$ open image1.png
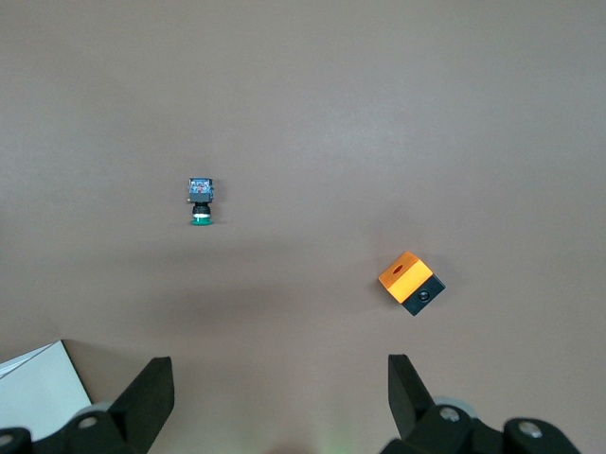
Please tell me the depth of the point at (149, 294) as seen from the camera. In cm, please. about 66.1 cm
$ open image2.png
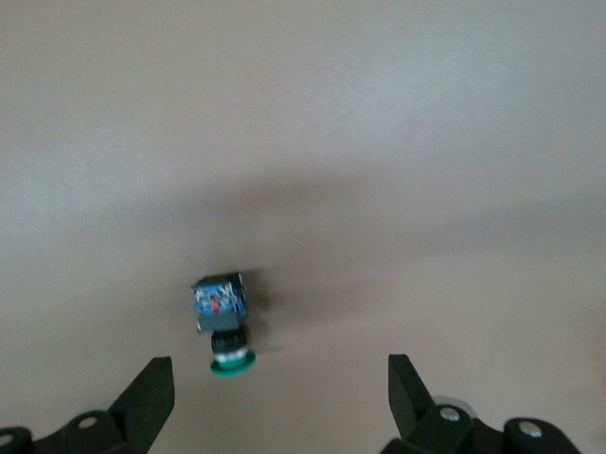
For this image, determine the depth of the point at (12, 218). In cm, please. about 32.0 cm
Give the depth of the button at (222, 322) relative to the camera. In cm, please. about 29.2 cm
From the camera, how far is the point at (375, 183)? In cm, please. about 28.2 cm
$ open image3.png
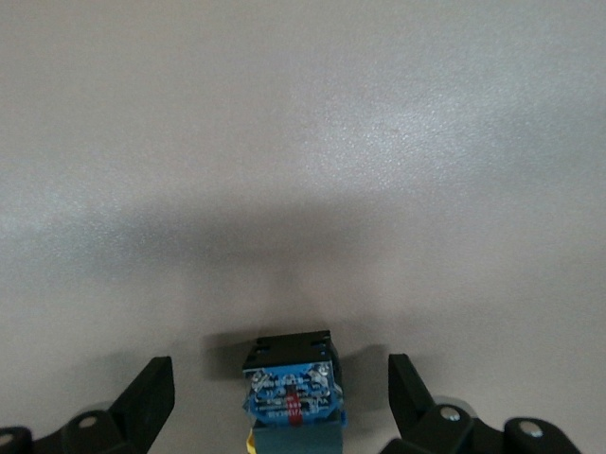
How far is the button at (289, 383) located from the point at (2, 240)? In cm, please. about 14.2 cm
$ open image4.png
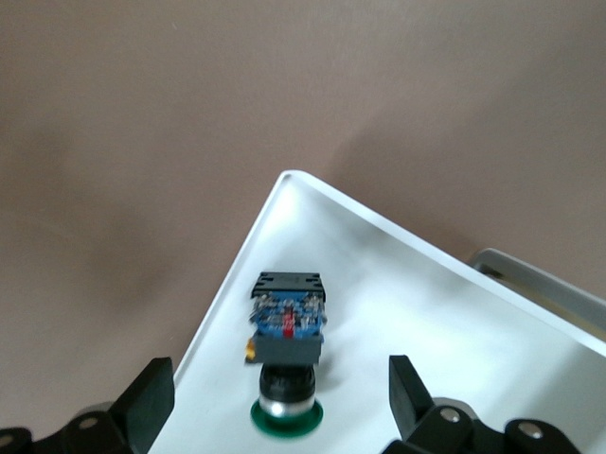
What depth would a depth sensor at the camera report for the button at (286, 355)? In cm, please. about 18.7 cm
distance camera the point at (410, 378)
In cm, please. about 12.7 cm
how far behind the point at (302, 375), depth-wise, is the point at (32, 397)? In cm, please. about 10.8 cm
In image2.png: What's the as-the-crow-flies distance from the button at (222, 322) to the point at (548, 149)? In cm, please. about 27.8 cm
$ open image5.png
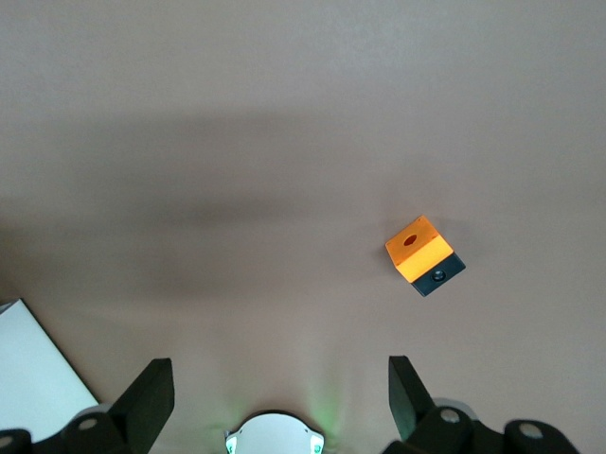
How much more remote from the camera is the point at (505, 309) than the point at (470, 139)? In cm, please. about 10.8 cm
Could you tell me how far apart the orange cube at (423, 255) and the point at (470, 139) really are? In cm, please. about 17.3 cm
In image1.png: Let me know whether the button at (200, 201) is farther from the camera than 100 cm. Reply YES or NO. NO
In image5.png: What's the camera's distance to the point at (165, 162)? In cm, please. about 50.8 cm
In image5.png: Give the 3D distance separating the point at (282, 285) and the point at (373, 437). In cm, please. about 39.4 cm
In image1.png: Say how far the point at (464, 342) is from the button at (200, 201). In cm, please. about 54.2 cm
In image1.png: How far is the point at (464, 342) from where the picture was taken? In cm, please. about 67.9 cm
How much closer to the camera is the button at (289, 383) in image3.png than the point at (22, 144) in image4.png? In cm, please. 12.6 cm
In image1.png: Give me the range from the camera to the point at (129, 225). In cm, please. about 64.4 cm
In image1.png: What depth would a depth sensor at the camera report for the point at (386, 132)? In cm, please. about 62.7 cm
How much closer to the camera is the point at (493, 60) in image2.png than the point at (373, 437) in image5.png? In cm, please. 46.8 cm
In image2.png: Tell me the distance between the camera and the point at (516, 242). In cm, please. about 28.1 cm
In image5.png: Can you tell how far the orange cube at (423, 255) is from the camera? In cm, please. about 48.0 cm
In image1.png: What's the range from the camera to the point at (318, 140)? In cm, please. about 62.8 cm
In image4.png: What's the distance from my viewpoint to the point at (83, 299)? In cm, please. about 28.7 cm
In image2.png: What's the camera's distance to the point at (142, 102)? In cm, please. about 28.6 cm
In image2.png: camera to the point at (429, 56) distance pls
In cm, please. about 25.8 cm
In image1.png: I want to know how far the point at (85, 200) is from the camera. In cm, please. about 63.7 cm
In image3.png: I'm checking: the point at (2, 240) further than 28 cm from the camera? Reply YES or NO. NO
